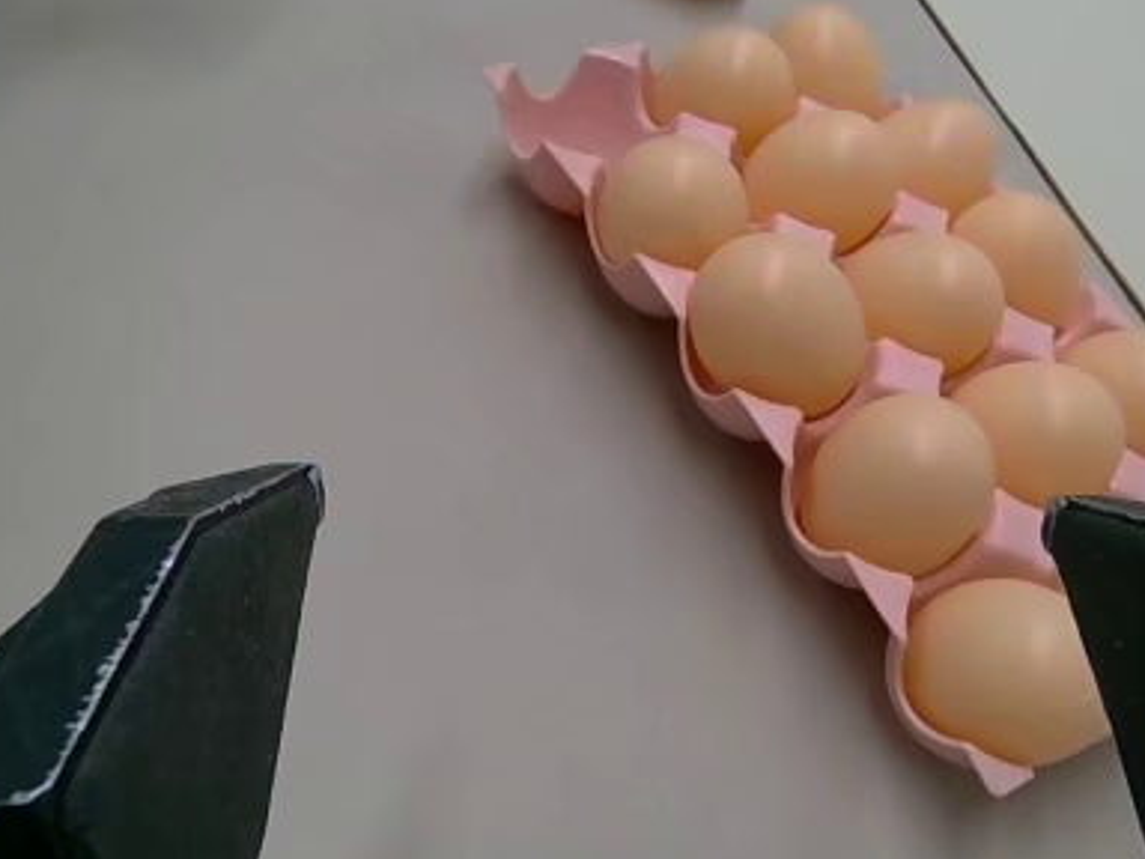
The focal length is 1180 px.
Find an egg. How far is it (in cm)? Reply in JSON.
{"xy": [776, 323], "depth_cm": 26.8}
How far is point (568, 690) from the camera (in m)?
0.24
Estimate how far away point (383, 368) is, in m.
0.28
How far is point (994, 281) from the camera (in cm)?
29.7
